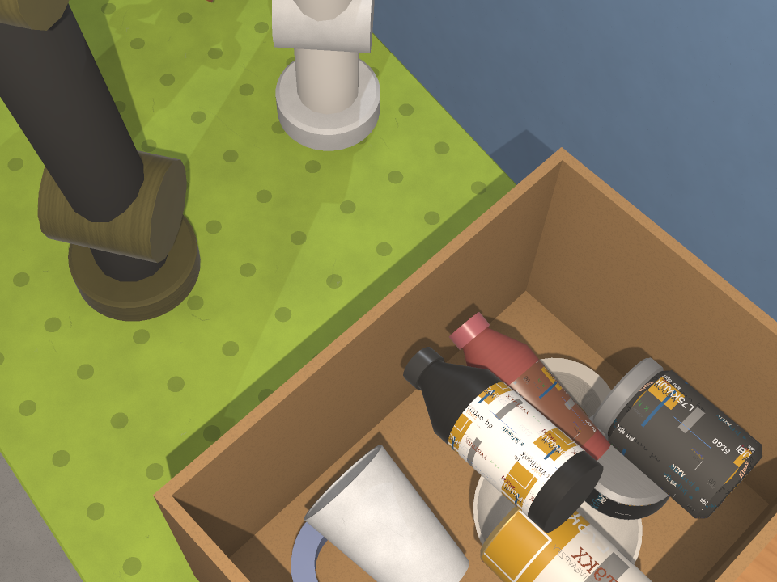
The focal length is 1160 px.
Less than 70 centimeters between the lens and the cup located at (386, 525)?
[A] No
[B] Yes

[A] No

Is the jar located at (677, 437) at a shallower depth than pixel (179, 124)?
[A] No
[B] Yes

[B] Yes

How far away does the bottle located at (505, 439) sit from the point where this was shot?
[A] 263 centimeters
[B] 176 centimeters
[C] 79 centimeters
[D] 118 centimeters

[C] 79 centimeters

What's the spatial distance between the bottle located at (505, 439) and the jar located at (677, 437)?
[A] 29 centimeters
[B] 7 centimeters
[C] 3 centimeters
[D] 14 centimeters

[D] 14 centimeters

